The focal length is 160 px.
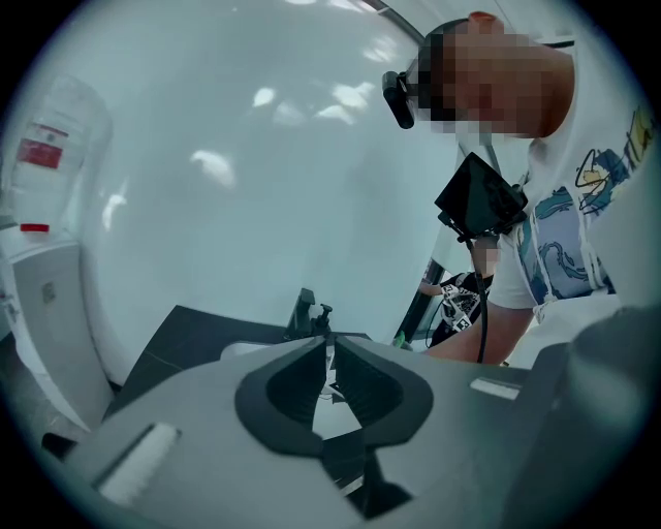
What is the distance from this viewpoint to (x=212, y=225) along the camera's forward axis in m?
0.376

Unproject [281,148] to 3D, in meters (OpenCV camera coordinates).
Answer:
(-0.149, -0.342, 0.398)

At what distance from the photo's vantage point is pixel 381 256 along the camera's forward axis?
66.1 centimetres

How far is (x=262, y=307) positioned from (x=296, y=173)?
45.3cm

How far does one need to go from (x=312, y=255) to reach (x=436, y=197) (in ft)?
2.544

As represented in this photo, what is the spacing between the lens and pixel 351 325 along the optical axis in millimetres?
688

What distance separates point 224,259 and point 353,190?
1.599 feet

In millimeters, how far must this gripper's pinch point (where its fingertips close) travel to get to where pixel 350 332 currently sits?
656

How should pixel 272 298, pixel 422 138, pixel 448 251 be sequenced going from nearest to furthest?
pixel 272 298
pixel 422 138
pixel 448 251

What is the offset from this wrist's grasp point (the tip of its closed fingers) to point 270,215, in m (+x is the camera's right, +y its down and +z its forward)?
(-0.190, -0.192, 0.329)

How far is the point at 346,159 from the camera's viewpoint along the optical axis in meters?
0.490

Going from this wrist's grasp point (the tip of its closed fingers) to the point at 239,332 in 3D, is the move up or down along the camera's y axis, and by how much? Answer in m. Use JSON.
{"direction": "down", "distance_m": 0.164}

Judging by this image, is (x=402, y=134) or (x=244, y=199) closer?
(x=244, y=199)

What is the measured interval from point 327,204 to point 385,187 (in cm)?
27.3

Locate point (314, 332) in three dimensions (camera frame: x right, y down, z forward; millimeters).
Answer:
(-56, 244, 507)

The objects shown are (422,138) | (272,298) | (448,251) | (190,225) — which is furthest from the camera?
(448,251)

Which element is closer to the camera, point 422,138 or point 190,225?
point 190,225

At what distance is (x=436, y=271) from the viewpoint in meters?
1.478

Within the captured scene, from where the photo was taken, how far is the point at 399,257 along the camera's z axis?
0.714 m

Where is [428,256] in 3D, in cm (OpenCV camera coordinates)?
(56.9, -2.8, 82.5)

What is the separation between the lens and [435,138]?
65.4cm

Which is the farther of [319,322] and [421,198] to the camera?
[421,198]

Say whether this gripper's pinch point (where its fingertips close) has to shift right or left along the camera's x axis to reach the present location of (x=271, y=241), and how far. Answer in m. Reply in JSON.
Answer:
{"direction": "left", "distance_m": 0.192}

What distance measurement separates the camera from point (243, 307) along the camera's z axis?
0.467 metres

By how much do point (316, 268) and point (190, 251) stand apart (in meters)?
0.405

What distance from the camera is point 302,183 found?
0.454m

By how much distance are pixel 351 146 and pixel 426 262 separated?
0.729 m
